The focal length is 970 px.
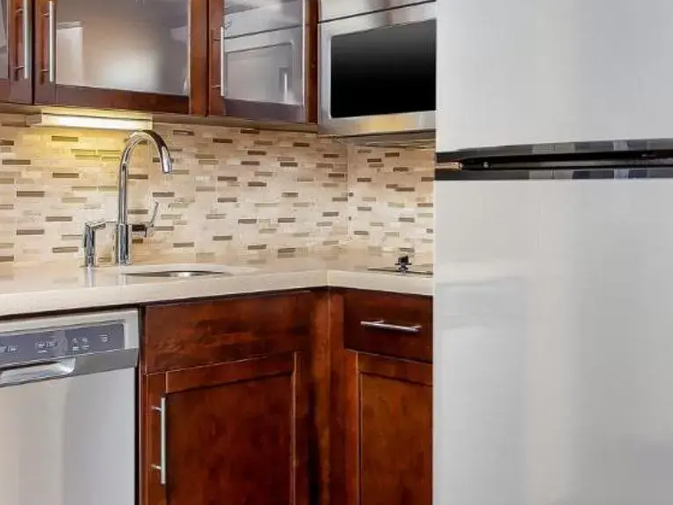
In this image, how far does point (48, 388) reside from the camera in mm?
2159

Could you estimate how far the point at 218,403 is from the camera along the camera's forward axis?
96.7 inches

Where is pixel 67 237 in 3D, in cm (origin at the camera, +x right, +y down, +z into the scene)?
(-74, -3, 290)

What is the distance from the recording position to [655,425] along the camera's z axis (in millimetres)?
1665

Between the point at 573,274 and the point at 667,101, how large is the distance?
360mm

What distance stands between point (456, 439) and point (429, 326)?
40 cm

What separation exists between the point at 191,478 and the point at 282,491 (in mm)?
299

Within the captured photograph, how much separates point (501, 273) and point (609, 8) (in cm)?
55

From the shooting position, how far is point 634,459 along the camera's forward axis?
1695 millimetres

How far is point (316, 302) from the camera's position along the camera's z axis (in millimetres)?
2675

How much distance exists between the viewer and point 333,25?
2.97 meters

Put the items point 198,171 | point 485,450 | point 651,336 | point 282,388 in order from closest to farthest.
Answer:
point 651,336 < point 485,450 < point 282,388 < point 198,171

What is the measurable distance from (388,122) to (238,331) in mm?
751

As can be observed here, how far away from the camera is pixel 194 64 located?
2767 millimetres

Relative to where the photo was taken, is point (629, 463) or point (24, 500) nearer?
point (629, 463)

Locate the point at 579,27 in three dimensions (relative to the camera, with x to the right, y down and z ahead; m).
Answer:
(0.45, -0.41, 1.80)

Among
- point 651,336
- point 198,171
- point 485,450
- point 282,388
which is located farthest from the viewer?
point 198,171

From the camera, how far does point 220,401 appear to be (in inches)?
96.9

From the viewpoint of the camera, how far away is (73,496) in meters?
2.19

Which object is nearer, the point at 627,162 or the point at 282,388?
the point at 627,162

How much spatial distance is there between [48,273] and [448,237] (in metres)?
1.15

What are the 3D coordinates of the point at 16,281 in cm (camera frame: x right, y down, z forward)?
(-74, 8, 245)

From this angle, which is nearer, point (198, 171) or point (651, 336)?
point (651, 336)
